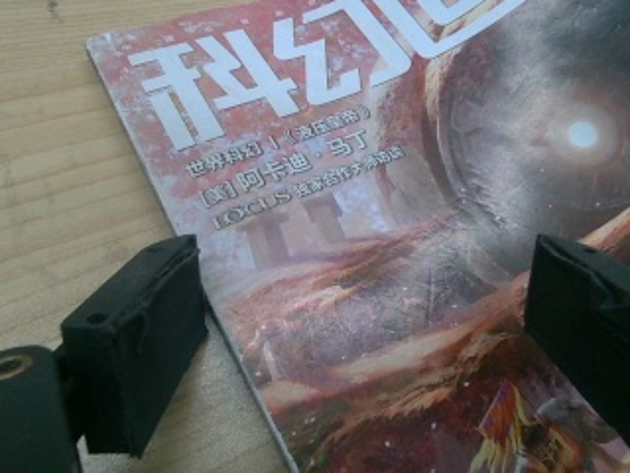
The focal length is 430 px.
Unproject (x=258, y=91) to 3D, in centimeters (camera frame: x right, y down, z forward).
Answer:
(-1.8, -4.6, 13.6)

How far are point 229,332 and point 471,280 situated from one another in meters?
0.06

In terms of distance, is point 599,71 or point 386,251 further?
point 599,71

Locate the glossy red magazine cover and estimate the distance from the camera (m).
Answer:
[455, 245], 0.103 m

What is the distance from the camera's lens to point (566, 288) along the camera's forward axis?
79 mm

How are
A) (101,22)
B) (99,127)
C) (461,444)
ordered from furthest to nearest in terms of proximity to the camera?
(101,22), (99,127), (461,444)

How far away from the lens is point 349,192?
0.12 m

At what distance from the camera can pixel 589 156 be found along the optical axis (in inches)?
4.88

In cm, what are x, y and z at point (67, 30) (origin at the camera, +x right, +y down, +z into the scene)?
(-8.4, -7.0, 14.6)

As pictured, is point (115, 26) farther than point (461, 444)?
Yes

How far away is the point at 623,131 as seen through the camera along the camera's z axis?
128 millimetres

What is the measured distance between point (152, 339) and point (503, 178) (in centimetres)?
9.7

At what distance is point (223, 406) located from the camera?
9.8 cm

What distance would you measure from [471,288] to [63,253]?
0.331 feet

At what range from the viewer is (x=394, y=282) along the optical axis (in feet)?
0.32

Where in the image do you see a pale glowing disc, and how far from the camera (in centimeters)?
(581, 135), 12.8 centimeters

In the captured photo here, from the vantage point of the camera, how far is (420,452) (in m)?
0.08

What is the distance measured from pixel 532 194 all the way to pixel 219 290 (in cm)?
8.6

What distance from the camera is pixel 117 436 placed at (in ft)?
0.21
